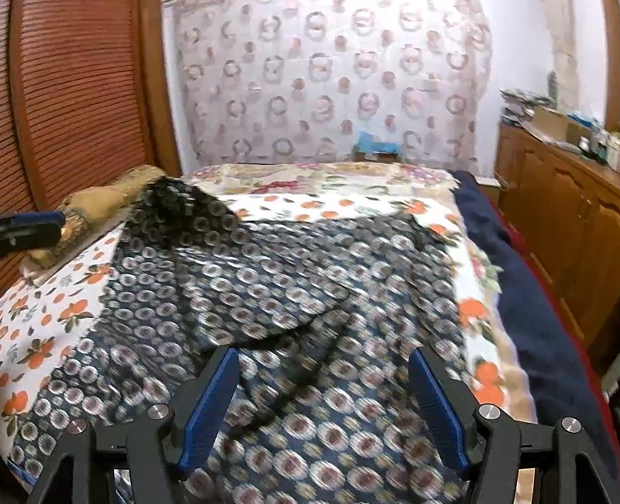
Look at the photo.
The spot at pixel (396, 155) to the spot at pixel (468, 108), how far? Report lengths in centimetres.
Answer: about 62.4 centimetres
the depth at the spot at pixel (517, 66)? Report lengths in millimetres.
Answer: about 1470 millimetres
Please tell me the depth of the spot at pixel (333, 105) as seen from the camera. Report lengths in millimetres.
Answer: about 1899 millimetres
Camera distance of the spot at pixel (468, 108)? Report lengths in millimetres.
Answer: about 1703 millimetres
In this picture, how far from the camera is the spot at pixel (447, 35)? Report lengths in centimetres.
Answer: about 149.1 centimetres
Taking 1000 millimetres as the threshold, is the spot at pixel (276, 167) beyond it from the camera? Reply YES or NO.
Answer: YES
